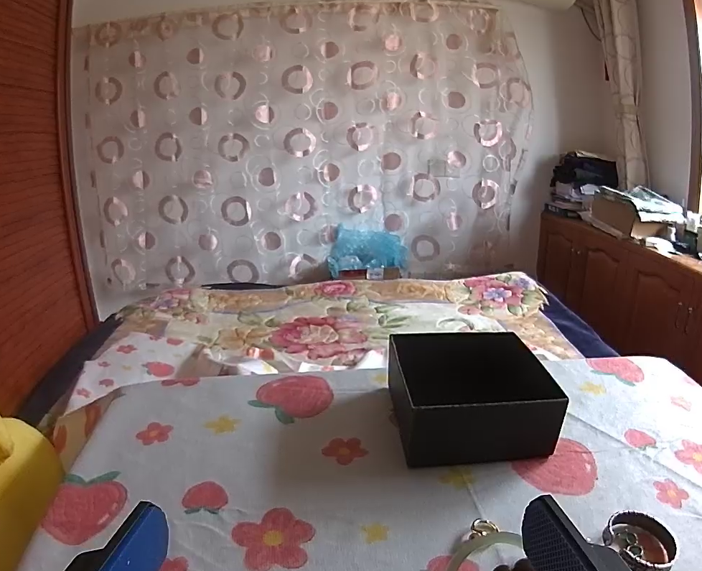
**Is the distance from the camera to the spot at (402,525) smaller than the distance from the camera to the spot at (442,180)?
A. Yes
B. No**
A

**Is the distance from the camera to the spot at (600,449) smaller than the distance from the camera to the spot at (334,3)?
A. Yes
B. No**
A

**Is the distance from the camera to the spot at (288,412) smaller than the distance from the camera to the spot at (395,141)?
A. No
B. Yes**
B

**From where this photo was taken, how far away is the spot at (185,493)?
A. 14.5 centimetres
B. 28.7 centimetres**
B

